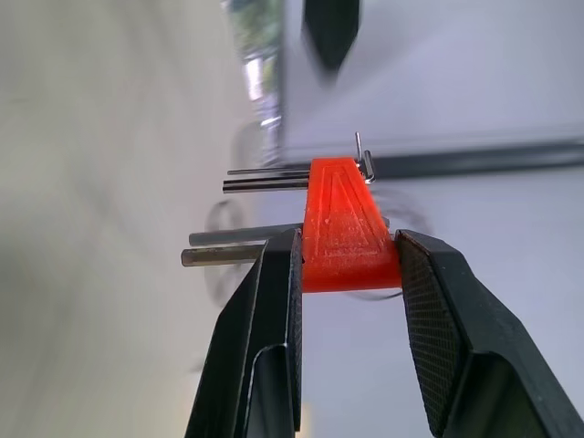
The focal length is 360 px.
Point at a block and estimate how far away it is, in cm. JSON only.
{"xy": [342, 227], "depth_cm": 10.7}
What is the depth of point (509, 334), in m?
0.06
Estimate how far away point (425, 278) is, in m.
0.07
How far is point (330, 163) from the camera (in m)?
0.14
